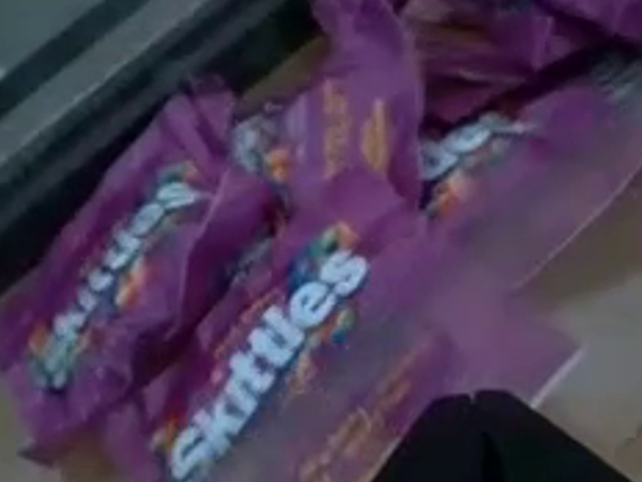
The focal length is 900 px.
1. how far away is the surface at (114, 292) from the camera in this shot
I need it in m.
0.222 meters.
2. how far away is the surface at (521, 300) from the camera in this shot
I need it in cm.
20.5 centimeters.
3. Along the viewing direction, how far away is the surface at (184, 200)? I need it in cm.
22.2 centimeters.
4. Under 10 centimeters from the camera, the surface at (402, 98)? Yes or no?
No.
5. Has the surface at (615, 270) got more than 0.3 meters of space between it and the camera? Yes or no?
No.
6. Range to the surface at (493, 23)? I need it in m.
0.236 meters.
